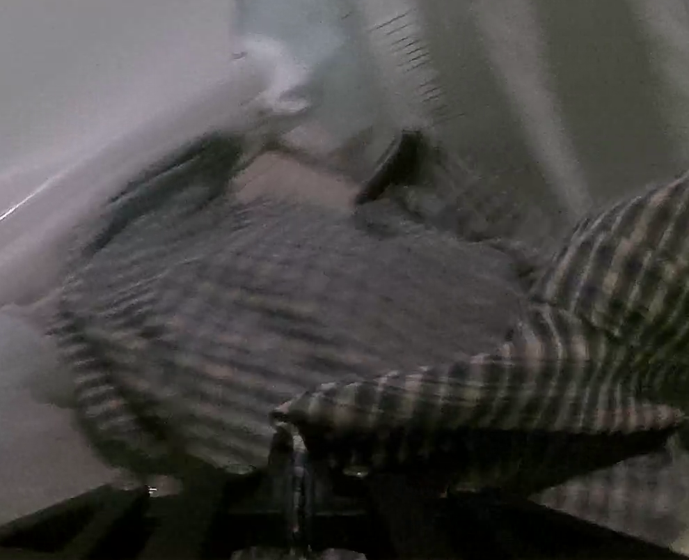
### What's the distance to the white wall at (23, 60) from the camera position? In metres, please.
Roughly 0.316 metres from the viewpoint.

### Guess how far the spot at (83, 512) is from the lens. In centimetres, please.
About 7.2 centimetres.

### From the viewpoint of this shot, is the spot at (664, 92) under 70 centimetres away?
yes

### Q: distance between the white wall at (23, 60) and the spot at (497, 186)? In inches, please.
I'd say 16.5 inches.

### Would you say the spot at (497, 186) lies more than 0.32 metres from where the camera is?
yes

